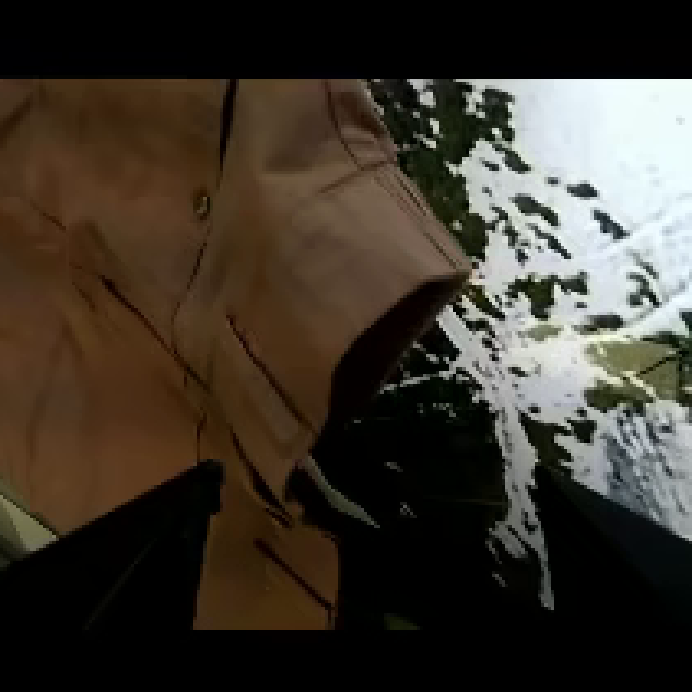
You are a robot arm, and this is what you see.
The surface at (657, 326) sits 7 inches from the camera.
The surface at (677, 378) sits 7 inches from the camera.
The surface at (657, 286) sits 7 inches from the camera.
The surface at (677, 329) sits 7 inches from the camera.
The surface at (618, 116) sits 7 inches from the camera.
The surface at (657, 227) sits 7 inches from the camera.
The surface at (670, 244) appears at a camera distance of 7 inches.
